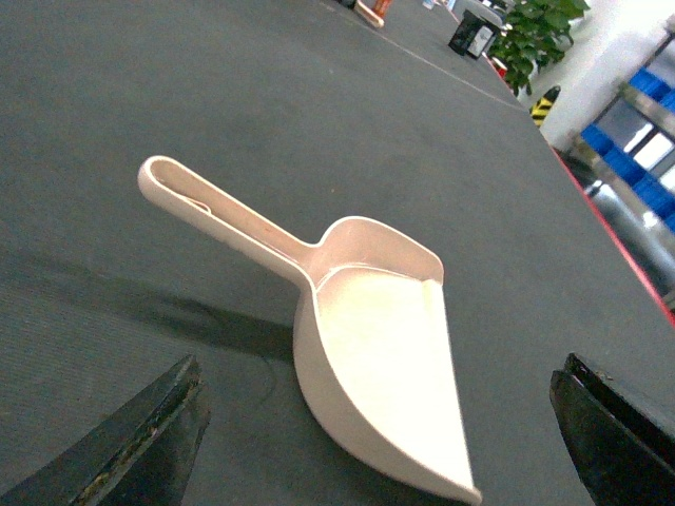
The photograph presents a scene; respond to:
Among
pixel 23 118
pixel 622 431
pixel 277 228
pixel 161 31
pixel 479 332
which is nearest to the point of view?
pixel 622 431

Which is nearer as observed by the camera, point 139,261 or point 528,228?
point 139,261

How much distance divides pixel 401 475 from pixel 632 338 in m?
0.510

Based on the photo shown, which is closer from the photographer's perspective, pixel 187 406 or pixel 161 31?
pixel 187 406

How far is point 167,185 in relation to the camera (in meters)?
0.237

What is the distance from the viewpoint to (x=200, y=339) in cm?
30.2

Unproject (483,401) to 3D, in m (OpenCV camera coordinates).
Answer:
(0.126, 0.129, 0.396)

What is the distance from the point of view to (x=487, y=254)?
601 millimetres

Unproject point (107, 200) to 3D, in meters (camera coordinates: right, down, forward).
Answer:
(-0.198, -0.051, 0.348)

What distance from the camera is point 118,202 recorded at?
35.1cm

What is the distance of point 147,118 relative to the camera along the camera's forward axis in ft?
1.496

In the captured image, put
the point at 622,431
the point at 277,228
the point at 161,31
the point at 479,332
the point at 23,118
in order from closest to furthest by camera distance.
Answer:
the point at 622,431, the point at 277,228, the point at 23,118, the point at 479,332, the point at 161,31

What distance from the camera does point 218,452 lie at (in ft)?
0.849

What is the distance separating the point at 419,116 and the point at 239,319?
2.262 ft

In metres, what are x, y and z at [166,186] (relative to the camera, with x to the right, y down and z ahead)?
(-0.101, -0.043, 0.236)

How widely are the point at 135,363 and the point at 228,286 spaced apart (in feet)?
0.315

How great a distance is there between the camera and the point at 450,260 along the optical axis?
54.2 cm

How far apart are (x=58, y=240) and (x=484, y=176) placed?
705 millimetres

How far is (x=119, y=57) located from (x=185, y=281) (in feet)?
1.176

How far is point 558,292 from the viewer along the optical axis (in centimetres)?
61.7

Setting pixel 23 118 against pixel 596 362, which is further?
pixel 596 362

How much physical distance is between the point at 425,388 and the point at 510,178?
0.631 metres

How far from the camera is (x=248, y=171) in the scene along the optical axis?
1.560 ft
